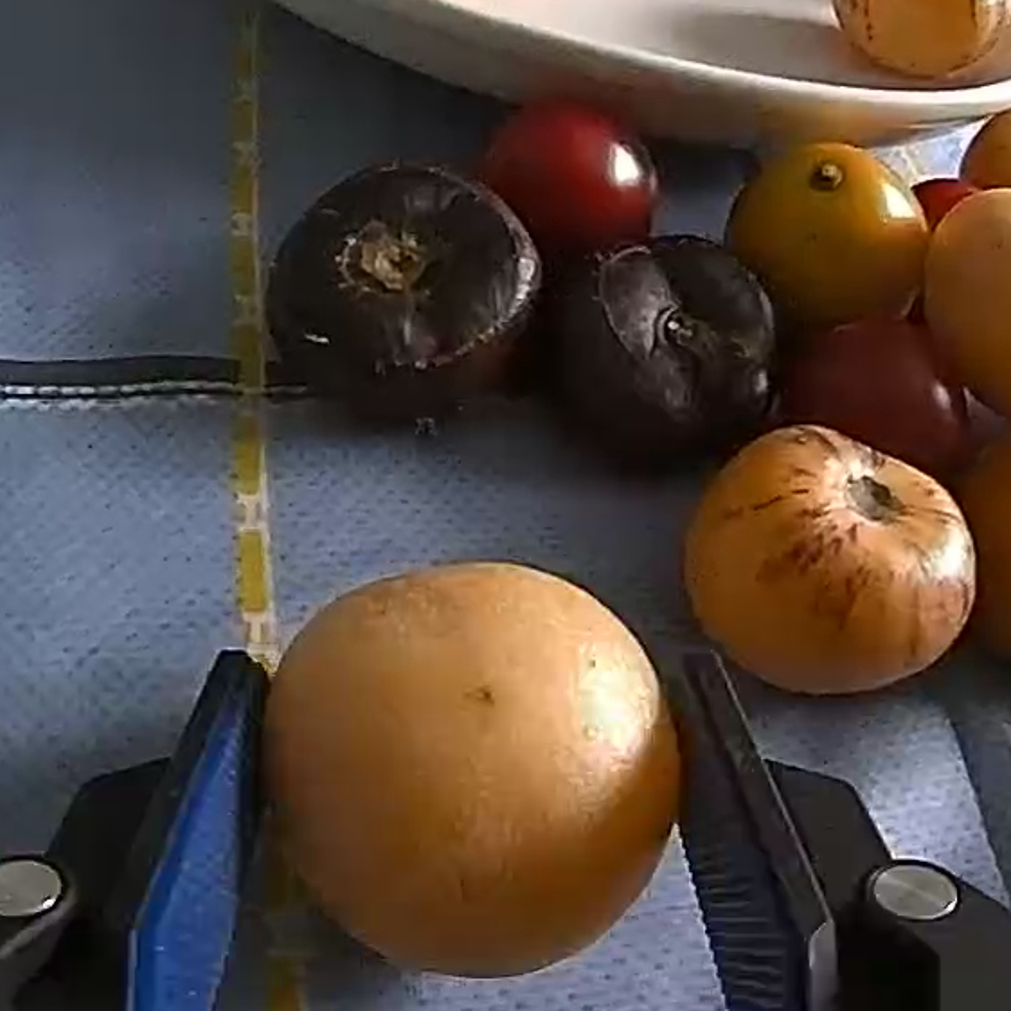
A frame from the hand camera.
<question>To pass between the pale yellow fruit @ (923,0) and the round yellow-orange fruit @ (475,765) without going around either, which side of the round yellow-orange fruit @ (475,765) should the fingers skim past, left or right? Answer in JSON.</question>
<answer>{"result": "right"}</answer>
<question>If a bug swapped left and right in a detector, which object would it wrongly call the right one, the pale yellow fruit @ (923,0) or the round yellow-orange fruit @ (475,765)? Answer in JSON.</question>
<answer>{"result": "the round yellow-orange fruit"}</answer>
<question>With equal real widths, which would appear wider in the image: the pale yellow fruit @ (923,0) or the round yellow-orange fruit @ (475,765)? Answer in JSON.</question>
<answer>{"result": "the round yellow-orange fruit"}</answer>
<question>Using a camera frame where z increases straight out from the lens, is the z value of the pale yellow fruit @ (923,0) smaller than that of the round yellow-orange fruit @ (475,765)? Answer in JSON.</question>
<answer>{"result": "no"}</answer>
